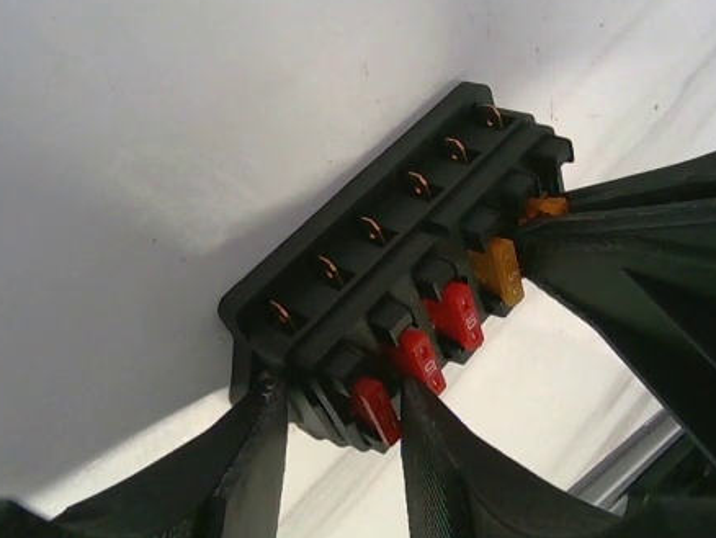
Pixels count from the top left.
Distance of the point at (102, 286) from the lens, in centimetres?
13 cm.
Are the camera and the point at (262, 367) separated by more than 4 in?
Yes
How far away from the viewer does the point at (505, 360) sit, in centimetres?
24 cm.
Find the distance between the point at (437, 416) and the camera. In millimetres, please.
Approximately 115 mm.
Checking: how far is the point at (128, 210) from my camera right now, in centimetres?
Close to 13 cm.
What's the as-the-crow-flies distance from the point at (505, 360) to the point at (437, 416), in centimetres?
roughly 13 cm
